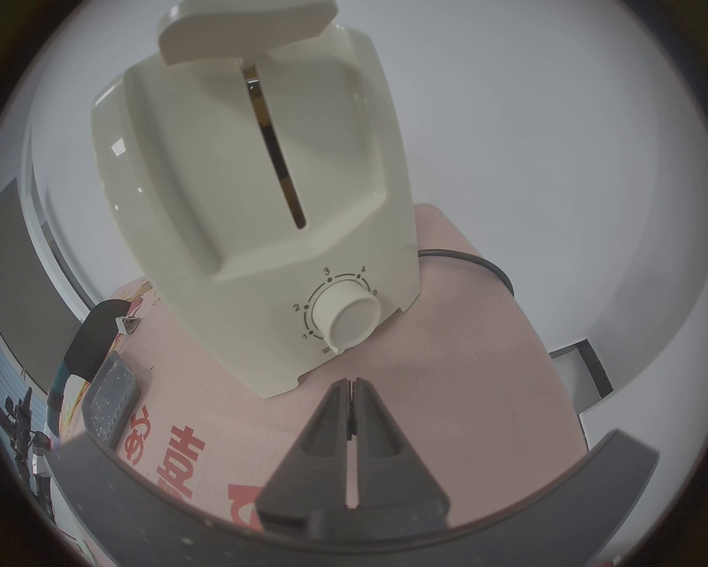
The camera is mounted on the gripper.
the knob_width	2.6 cm
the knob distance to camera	7.8 cm
